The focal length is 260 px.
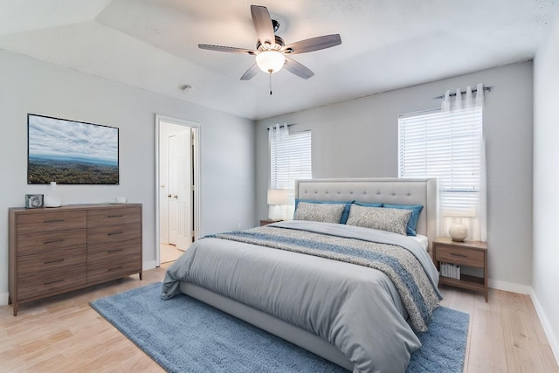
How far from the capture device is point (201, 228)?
4570 mm

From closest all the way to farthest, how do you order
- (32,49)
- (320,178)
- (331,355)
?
1. (331,355)
2. (32,49)
3. (320,178)

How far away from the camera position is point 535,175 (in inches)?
106

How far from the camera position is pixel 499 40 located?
104 inches

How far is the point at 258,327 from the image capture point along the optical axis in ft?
7.12

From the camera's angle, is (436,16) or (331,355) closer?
(331,355)

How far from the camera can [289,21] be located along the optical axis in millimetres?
2592

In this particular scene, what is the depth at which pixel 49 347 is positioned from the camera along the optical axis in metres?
2.00

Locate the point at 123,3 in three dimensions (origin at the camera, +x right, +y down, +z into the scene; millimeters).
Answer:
(-1474, -1734, 2486)

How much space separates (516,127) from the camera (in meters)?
2.96

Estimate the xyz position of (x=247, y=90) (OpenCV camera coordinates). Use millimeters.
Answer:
(-555, -1671, 4574)

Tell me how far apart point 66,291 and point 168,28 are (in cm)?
298

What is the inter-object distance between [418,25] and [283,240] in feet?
8.30

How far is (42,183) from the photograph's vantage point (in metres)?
2.90

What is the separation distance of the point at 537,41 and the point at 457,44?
674 millimetres

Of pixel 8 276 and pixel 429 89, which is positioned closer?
pixel 8 276

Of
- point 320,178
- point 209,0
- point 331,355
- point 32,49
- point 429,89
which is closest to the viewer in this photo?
point 331,355

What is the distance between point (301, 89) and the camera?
167 inches

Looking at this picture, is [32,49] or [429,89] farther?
[429,89]

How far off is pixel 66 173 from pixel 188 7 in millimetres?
2316

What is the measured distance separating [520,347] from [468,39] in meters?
2.84

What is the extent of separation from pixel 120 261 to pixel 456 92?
4646 millimetres

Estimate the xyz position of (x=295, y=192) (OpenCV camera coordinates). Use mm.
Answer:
(290, 110, 4719)
